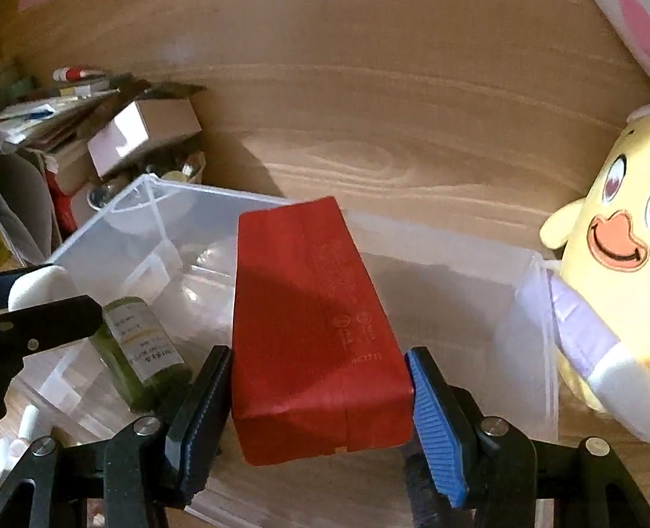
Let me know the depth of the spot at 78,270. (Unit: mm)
It's 185mm away.
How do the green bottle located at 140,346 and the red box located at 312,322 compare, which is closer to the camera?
The red box, I think.
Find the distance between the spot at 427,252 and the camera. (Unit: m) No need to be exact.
I'd estimate 0.19m.
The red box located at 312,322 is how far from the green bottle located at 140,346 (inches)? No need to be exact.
Straight line: 4in.
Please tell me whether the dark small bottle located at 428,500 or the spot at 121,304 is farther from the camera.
The spot at 121,304 is deeper.
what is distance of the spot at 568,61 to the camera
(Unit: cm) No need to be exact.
Close to 17cm.
